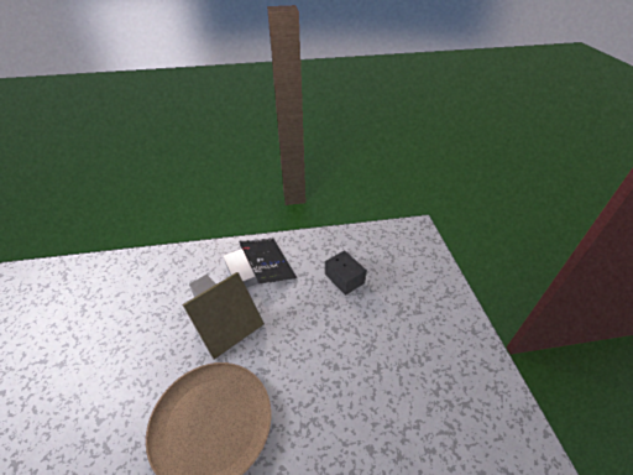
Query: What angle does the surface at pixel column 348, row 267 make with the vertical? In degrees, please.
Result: 89
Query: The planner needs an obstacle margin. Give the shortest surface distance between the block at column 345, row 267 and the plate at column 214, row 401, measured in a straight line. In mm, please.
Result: 288
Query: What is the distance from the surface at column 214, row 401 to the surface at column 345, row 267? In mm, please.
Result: 410
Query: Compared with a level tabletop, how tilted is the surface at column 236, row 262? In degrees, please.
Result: 0
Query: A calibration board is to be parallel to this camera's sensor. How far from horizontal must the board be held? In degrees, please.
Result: 46
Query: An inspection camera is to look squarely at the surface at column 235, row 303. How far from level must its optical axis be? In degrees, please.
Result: 35
